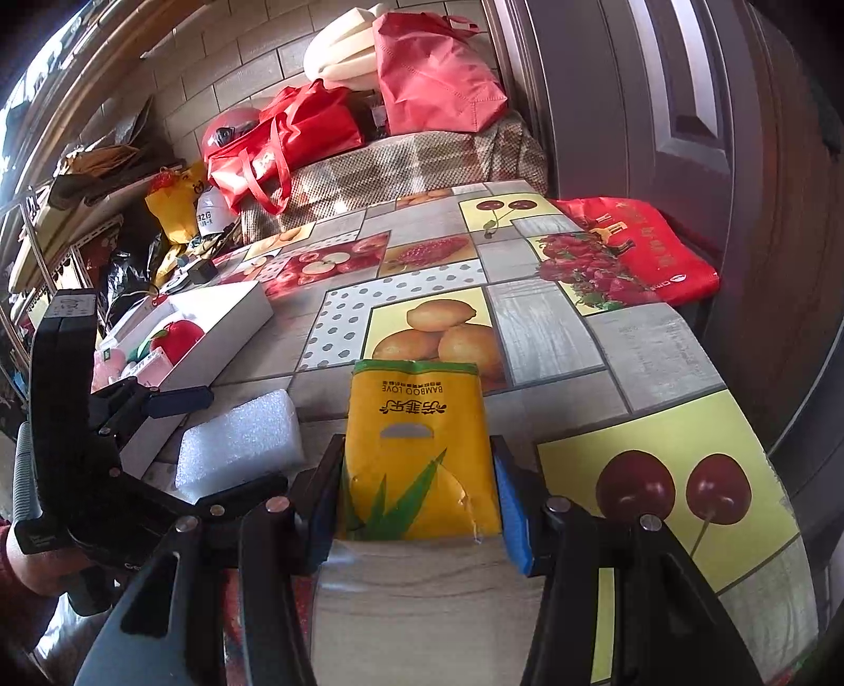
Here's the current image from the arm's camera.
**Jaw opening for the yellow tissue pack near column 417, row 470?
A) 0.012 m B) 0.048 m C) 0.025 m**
B

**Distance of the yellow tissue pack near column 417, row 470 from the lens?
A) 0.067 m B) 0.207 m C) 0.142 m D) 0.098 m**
D

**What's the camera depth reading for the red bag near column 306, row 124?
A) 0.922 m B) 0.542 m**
B

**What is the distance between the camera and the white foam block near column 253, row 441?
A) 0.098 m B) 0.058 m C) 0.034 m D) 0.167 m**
D

